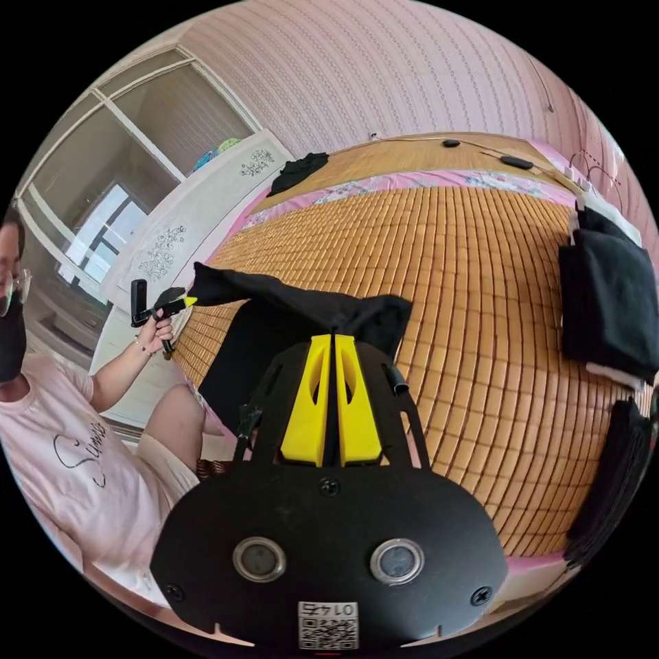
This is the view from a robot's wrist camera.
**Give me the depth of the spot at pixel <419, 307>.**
0.274m

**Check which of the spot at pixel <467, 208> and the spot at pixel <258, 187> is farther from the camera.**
the spot at pixel <258, 187>

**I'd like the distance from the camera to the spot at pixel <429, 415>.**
0.203m

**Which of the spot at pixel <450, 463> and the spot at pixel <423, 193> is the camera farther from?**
the spot at pixel <423, 193>

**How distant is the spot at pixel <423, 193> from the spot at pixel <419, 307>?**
0.386m

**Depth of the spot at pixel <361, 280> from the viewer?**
0.359m

